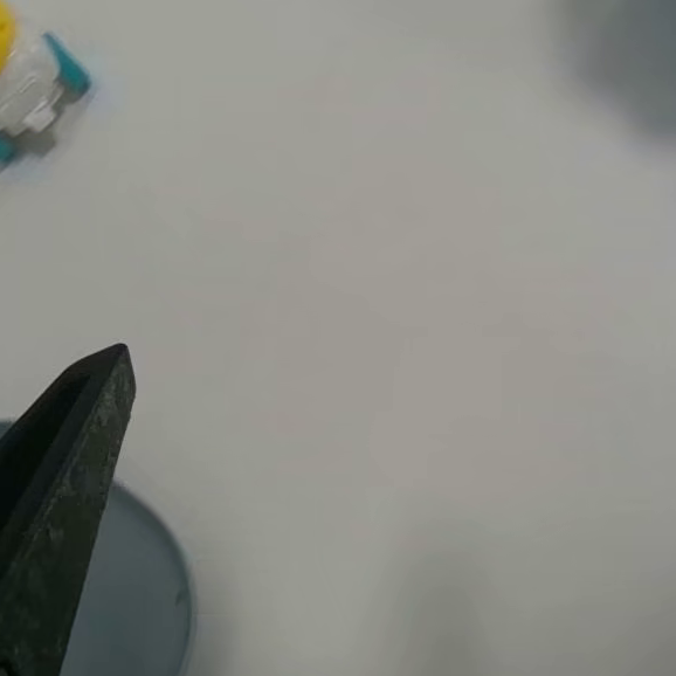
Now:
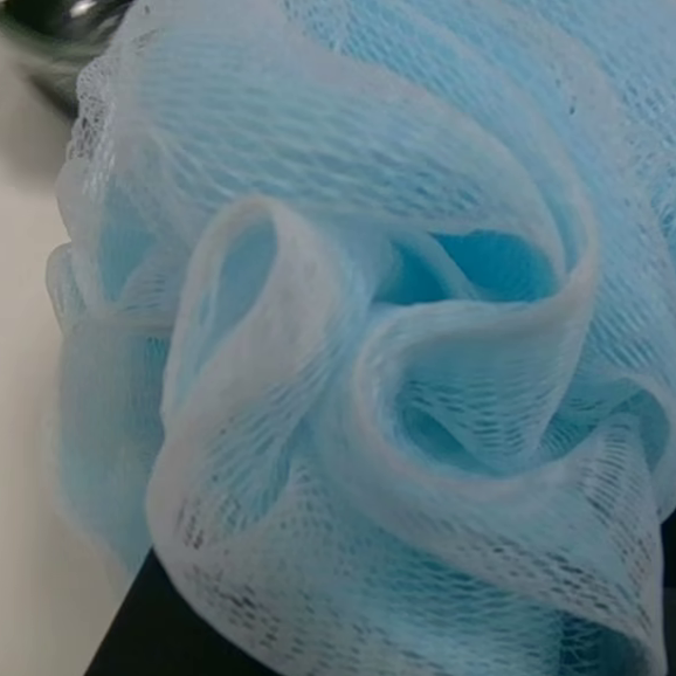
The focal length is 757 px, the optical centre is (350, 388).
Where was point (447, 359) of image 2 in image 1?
out of view
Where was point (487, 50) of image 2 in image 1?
out of view
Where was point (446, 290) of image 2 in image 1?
out of view
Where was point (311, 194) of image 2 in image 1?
out of view
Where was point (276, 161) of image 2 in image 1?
out of view
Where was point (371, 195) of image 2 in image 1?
out of view
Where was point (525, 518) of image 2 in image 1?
out of view
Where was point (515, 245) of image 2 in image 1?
out of view
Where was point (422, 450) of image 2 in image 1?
out of view
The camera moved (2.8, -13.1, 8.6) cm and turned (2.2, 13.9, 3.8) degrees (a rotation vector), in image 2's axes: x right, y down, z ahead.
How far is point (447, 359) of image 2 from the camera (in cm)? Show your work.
Match in image 1: out of view, so can't triangulate
Depth ≈ 7.8 cm
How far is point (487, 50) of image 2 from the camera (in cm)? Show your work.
Match in image 1: out of view, so can't triangulate
Depth ≈ 8.6 cm
